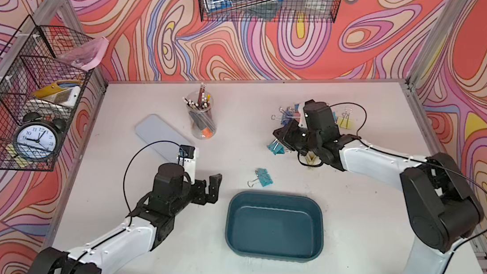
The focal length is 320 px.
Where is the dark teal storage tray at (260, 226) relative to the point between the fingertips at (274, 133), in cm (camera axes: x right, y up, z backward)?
-4.4, -25.0, 6.1
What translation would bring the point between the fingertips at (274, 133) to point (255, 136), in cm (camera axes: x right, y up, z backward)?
-5.1, -1.7, -12.2
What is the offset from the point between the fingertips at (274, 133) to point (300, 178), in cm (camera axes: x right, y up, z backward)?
8.2, -13.6, -2.9
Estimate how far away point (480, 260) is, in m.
0.85
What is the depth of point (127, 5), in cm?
102.1
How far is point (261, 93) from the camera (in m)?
1.26
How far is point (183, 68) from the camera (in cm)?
121.7
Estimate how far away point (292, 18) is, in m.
1.08
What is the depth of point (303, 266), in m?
0.82
